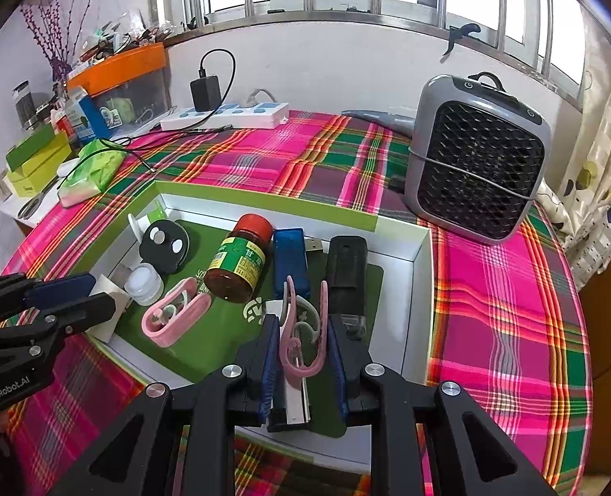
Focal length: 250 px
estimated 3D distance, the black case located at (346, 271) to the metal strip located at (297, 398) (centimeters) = 7.6
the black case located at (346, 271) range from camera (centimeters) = 14.6
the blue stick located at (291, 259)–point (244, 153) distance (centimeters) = 20.0
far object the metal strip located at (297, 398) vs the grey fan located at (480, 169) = grey fan
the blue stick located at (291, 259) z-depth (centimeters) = 16.0
